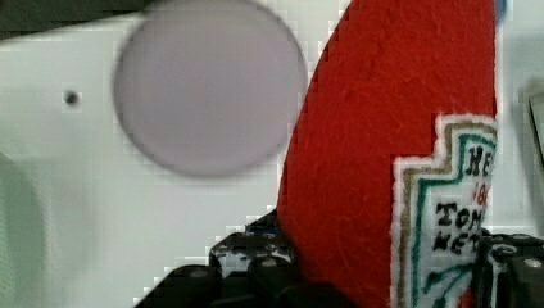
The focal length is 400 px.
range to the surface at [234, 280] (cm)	10.8
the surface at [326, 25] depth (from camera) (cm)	48.8
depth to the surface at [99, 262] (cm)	51.2
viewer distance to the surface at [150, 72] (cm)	47.9
